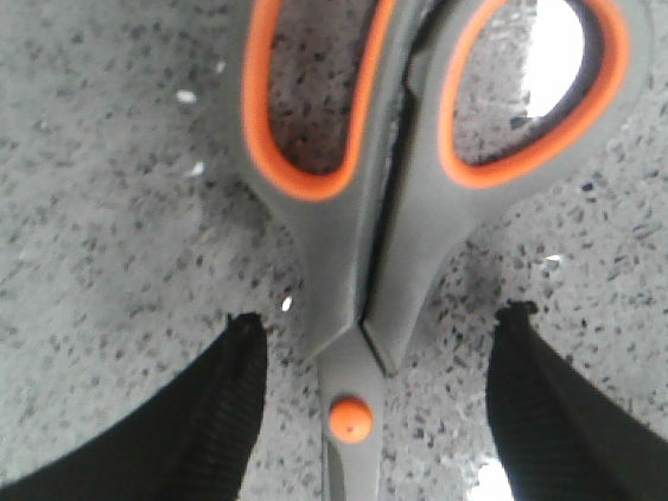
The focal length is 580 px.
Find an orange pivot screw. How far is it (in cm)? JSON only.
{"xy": [349, 419], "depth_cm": 13.9}
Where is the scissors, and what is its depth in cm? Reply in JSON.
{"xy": [390, 229], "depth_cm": 12.6}
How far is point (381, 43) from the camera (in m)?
0.114
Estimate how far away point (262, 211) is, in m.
0.137
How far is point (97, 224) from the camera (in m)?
0.139
